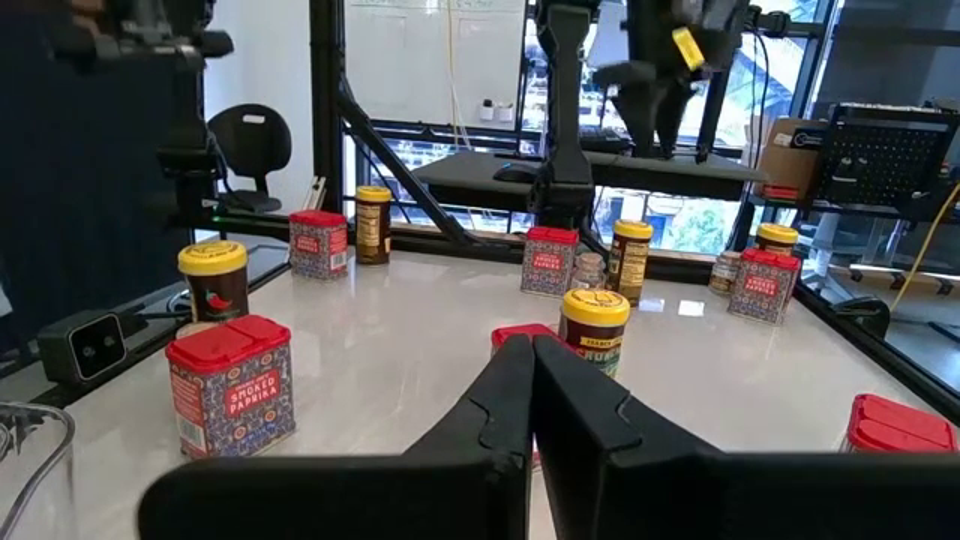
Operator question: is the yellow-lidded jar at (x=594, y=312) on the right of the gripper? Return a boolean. true
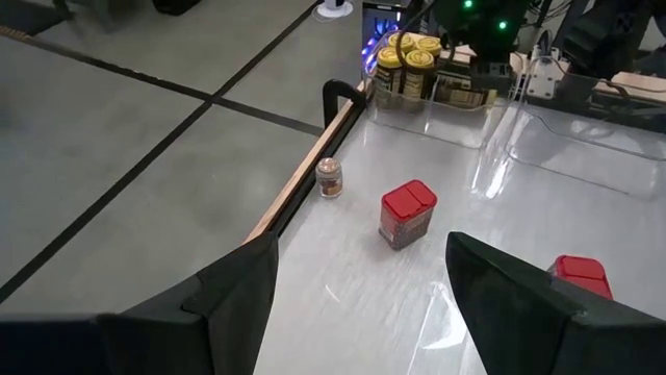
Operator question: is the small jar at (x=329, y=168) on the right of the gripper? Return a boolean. false
